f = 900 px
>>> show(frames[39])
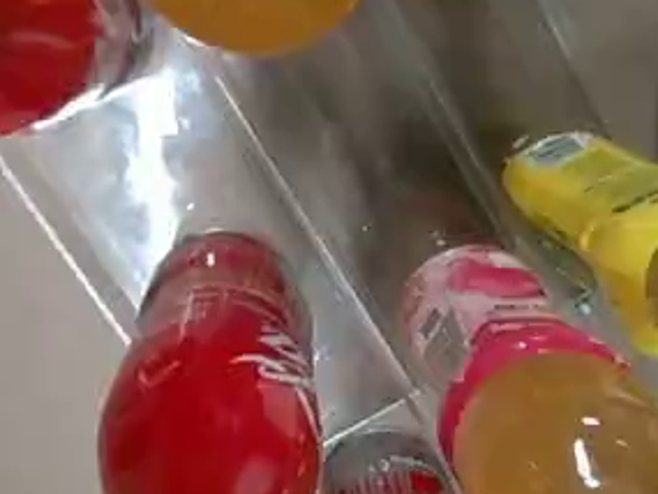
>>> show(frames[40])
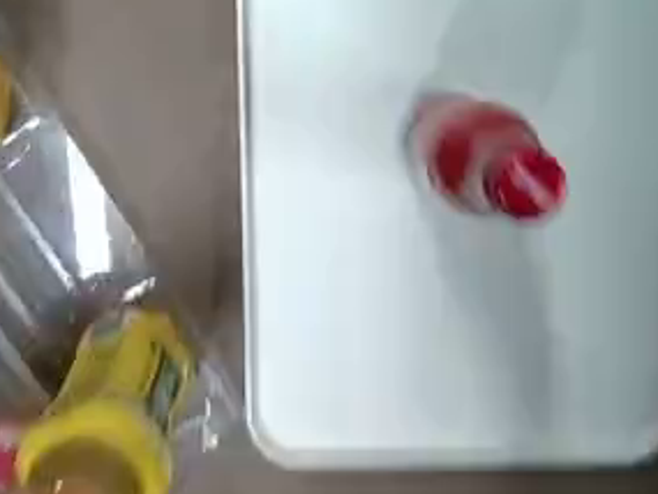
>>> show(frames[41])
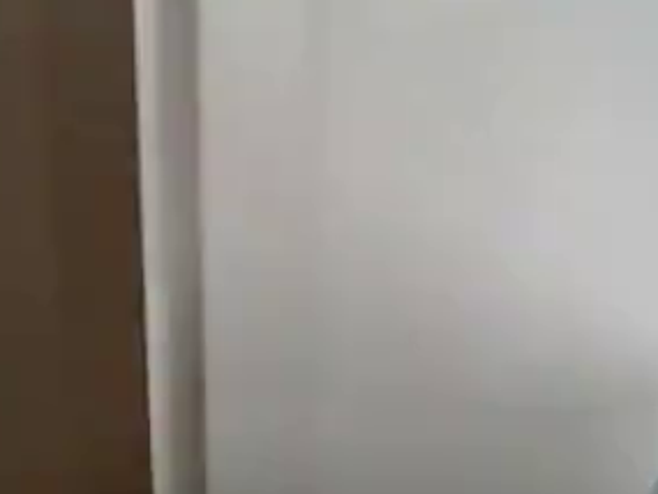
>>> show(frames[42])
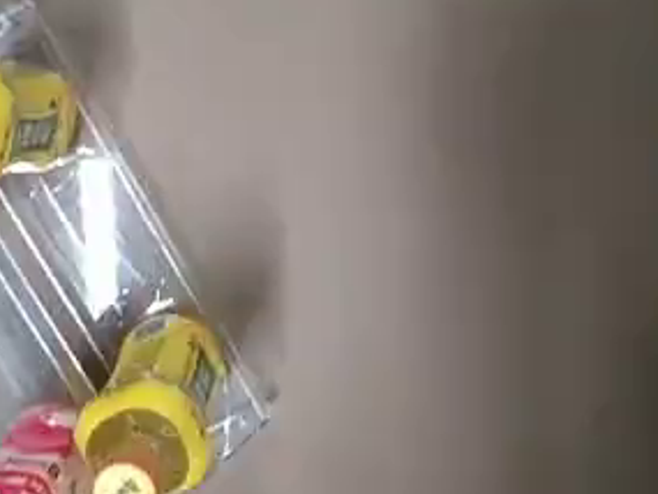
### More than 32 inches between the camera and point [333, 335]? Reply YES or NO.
NO.

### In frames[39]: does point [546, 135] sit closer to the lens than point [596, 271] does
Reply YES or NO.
NO.

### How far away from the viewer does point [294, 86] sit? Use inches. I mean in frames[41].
5.1

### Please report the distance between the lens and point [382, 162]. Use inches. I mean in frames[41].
5.3

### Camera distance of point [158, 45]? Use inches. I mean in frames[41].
4.9

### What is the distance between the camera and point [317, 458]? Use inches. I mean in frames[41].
5.7

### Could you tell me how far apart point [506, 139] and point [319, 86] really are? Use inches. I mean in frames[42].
4.9

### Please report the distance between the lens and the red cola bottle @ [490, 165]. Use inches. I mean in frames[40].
14.8

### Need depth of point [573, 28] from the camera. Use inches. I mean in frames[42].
23.0

